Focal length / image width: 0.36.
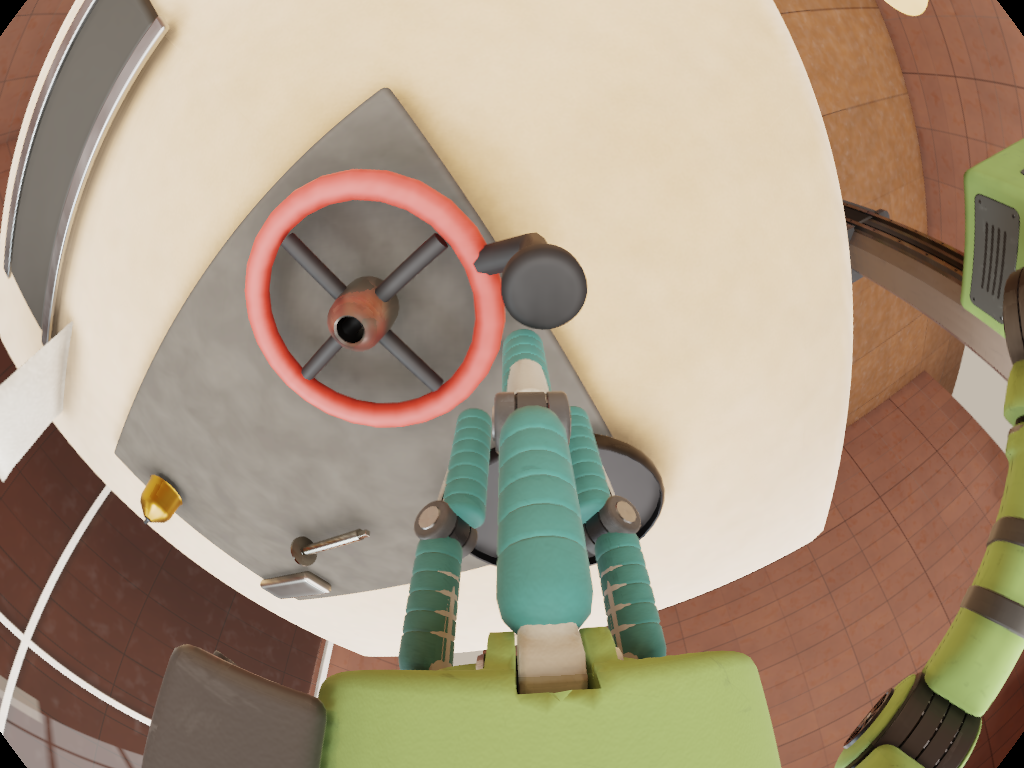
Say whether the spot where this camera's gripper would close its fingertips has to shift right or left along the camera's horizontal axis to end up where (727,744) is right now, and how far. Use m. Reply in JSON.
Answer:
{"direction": "right", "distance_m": 0.020}

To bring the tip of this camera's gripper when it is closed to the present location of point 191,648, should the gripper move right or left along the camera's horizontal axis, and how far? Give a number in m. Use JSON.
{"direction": "left", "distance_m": 0.044}

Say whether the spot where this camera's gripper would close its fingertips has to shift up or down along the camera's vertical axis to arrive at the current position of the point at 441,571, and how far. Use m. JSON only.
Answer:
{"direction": "down", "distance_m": 0.039}

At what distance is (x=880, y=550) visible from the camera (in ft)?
4.022

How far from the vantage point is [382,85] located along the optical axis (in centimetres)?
15.3

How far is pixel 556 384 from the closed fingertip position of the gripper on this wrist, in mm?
123

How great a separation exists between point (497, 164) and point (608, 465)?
0.766ft

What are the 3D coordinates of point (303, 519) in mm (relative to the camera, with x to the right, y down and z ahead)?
(-230, 149, 348)

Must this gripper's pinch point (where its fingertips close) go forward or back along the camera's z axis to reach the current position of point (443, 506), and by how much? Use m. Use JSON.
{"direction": "back", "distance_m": 0.026}

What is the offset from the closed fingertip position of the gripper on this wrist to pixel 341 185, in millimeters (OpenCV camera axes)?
(-85, -106, 17)

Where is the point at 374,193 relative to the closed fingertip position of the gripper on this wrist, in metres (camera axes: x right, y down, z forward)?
(-0.069, -0.101, 0.021)

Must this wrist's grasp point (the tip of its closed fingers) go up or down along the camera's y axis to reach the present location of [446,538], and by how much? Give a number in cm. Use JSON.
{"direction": "down", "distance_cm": 3.3}

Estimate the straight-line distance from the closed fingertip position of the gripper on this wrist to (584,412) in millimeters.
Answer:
26

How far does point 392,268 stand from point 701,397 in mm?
249

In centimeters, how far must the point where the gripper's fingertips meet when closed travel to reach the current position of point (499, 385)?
12.1

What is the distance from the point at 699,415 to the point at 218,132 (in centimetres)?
42.6

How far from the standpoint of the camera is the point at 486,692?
2.9 cm

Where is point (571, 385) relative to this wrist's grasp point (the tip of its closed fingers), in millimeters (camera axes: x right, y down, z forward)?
(36, -11, 120)

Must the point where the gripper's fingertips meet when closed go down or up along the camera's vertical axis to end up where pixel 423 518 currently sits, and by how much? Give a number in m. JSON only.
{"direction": "down", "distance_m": 0.028}

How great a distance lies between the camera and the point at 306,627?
25.54 inches
